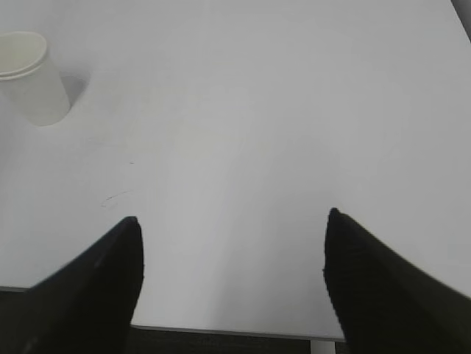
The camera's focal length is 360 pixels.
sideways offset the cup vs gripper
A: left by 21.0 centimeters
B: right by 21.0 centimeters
A

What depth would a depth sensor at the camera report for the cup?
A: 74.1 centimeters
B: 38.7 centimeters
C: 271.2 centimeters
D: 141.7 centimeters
B

